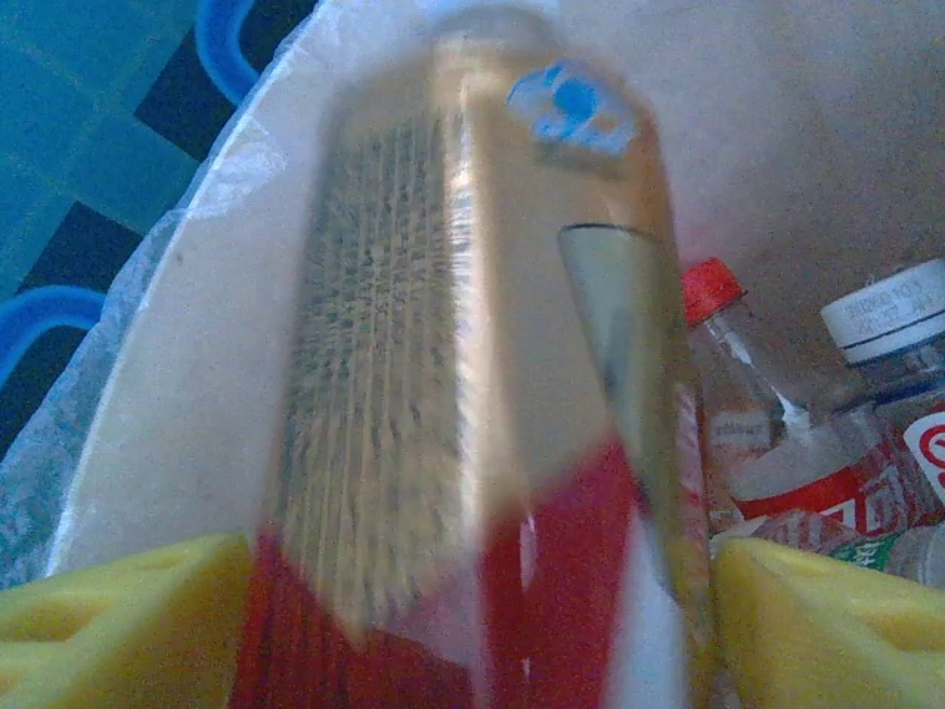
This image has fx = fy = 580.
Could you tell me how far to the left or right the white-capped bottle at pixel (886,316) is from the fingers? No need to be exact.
Right 11 centimetres.
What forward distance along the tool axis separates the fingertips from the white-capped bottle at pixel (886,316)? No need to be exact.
7 centimetres.
